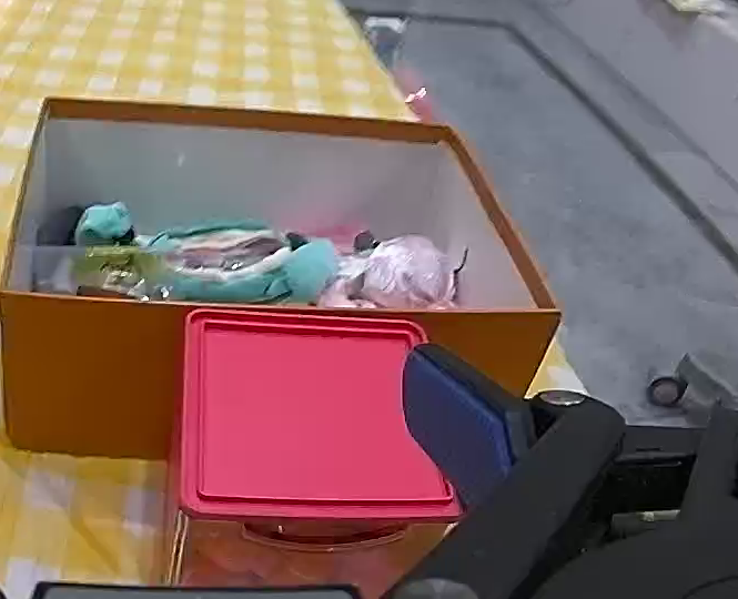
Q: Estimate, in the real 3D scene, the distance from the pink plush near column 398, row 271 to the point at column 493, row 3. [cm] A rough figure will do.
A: That's roughly 217cm.
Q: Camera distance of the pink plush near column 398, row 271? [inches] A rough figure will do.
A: Roughly 21in from the viewpoint.
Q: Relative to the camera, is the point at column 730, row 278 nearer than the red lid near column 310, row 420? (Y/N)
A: N
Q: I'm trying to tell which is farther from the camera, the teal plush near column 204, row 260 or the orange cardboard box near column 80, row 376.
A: The teal plush is deeper.
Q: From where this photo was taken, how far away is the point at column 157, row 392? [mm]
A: Around 401mm.
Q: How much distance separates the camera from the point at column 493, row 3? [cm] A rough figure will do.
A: Approximately 248cm.
